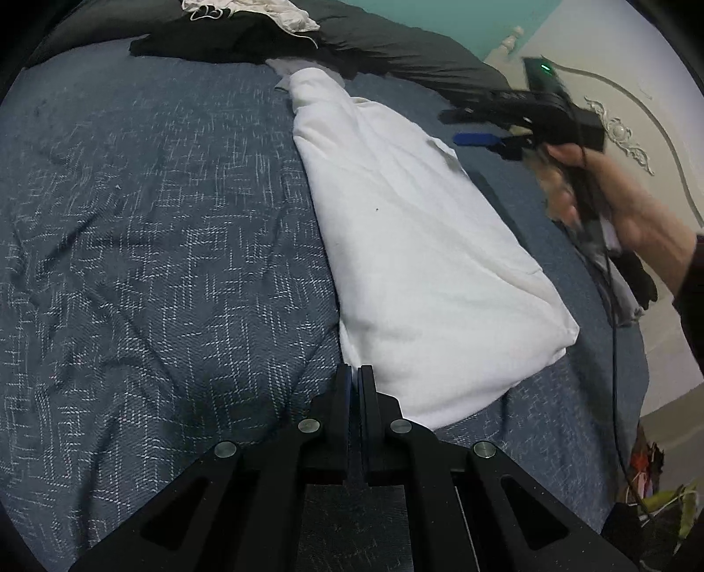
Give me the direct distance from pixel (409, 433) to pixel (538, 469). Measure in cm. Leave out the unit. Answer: 20.5
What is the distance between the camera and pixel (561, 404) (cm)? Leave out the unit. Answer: 20.6
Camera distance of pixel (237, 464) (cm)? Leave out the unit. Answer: 5.3
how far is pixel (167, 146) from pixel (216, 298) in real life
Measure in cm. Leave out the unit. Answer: 13.7
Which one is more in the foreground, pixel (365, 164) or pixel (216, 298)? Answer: pixel (216, 298)
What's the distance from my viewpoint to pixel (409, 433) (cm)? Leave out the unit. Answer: 6.7
